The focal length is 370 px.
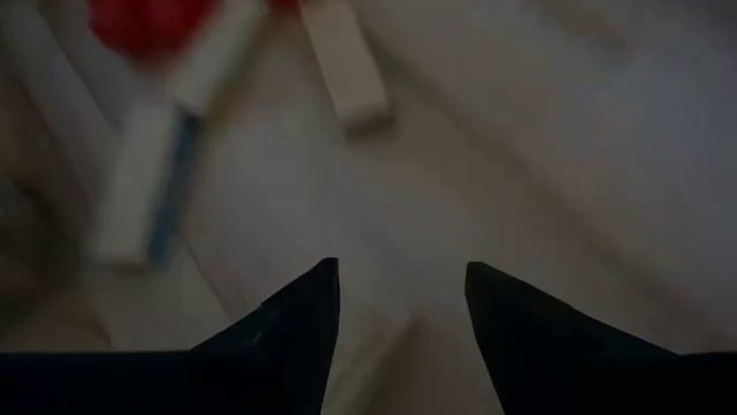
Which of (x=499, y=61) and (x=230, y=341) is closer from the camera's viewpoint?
(x=230, y=341)

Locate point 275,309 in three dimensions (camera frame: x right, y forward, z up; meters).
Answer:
(-0.018, 0.073, -0.019)

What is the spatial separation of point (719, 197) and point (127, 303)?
0.813 feet

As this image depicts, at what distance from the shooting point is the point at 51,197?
18.6 cm

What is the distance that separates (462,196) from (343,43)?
0.324ft

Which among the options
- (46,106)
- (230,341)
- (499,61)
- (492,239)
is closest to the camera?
(230,341)

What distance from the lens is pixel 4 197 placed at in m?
0.159

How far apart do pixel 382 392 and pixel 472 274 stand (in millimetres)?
65

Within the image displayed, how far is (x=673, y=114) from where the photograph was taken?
158mm

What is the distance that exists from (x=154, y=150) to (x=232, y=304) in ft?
0.267

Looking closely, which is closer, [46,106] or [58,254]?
[58,254]

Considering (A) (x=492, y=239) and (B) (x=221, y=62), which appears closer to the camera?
(A) (x=492, y=239)

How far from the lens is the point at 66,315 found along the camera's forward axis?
166 millimetres

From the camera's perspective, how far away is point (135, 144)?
0.173 m

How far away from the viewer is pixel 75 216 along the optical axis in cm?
18.3

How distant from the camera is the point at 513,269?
0.474ft

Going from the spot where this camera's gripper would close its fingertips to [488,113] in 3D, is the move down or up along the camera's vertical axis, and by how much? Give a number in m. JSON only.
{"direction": "up", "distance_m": 0.062}

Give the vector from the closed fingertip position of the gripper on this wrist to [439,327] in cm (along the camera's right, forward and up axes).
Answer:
(1.6, 3.2, -2.6)

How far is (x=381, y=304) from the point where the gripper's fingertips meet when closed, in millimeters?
43

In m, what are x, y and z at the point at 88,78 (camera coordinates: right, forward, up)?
(-0.164, 0.216, 0.076)

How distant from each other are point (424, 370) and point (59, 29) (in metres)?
0.294

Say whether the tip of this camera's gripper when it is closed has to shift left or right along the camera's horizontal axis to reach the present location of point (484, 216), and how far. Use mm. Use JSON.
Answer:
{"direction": "right", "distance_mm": 37}

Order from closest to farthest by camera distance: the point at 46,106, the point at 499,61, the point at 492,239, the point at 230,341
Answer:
1. the point at 230,341
2. the point at 492,239
3. the point at 499,61
4. the point at 46,106

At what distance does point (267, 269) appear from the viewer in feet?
0.521

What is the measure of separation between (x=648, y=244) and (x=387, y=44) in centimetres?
14.7

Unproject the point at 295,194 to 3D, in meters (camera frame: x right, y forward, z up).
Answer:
(-0.033, 0.169, 0.007)

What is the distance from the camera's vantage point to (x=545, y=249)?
0.145 m
